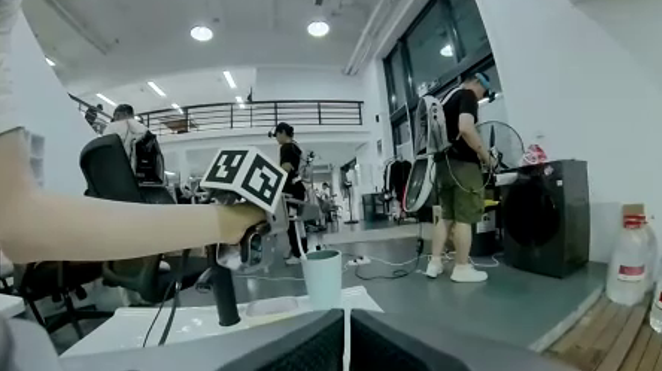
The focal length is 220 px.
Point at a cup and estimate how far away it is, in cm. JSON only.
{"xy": [322, 276], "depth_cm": 42.7}
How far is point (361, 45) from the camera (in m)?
5.397
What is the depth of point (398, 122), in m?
5.701
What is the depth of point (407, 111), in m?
5.014
